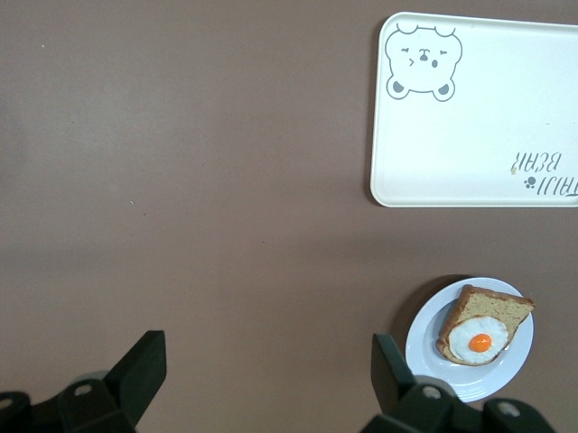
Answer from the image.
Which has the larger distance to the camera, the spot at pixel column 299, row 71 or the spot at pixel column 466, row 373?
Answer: Of the spot at pixel column 299, row 71 and the spot at pixel column 466, row 373, the one with the larger depth is the spot at pixel column 466, row 373.
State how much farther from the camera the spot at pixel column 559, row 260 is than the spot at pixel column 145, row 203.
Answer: The range offset of the spot at pixel column 559, row 260 beyond the spot at pixel column 145, row 203 is 10.6 centimeters.
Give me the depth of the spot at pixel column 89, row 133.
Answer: In camera coordinates, the spot at pixel column 89, row 133 has a depth of 45.7 centimeters.
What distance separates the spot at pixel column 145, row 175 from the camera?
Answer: The range from the camera to the spot at pixel column 145, row 175 is 47.6 centimeters.
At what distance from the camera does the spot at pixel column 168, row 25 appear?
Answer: The depth of the spot at pixel column 168, row 25 is 44.5 centimeters.
